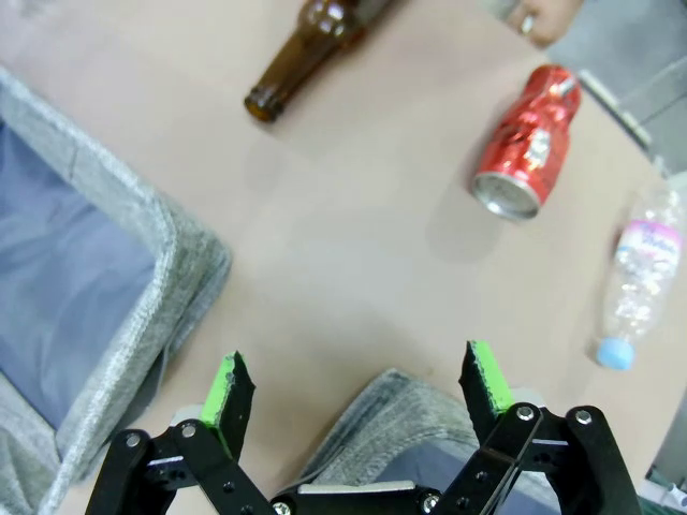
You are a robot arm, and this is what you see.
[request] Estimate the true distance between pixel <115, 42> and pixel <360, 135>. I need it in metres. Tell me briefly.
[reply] The actual distance between pixel <115, 42> and pixel <360, 135> is close to 0.226 metres.
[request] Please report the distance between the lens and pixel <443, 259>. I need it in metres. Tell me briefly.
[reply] Looking through the camera, pixel <443, 259> is about 0.268 metres away.
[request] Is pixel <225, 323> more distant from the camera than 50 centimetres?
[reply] No
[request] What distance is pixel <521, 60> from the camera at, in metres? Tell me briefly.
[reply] In this image, the depth of pixel <521, 60> is roughly 0.298 metres.
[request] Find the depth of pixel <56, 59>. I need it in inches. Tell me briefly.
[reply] Pixel <56, 59> appears at a camera distance of 9.6 inches.
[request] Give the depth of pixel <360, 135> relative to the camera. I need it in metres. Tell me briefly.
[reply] The camera is separated from pixel <360, 135> by 0.269 metres.
